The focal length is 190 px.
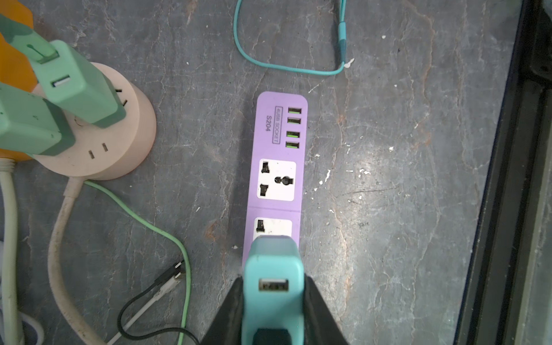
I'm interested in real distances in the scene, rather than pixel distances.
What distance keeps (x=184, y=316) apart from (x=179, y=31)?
0.922ft

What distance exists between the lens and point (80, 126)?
17.1 cm

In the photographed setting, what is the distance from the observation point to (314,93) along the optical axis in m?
0.218

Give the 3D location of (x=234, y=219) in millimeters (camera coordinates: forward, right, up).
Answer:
(200, -41, -43)

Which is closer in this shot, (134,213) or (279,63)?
(134,213)

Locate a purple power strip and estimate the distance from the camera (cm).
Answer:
(279, 149), 17.8 cm

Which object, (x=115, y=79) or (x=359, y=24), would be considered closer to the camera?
(x=115, y=79)

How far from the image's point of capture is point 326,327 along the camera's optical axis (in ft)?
0.205

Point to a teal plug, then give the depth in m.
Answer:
(273, 266), 0.080 m

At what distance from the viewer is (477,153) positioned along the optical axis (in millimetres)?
220

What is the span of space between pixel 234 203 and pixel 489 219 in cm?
27.9

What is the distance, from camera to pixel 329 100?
0.218 meters

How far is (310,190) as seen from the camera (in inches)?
8.14

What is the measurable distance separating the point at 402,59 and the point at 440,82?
0.051 metres

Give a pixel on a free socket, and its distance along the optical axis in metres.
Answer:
[276, 179], 0.175 metres

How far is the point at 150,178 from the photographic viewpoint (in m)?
0.199

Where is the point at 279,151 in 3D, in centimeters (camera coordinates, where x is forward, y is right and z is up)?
(17.8, 0.5, 2.1)

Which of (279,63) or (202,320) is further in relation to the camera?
(279,63)

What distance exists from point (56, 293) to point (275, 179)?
0.191 metres

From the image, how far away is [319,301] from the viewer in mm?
74
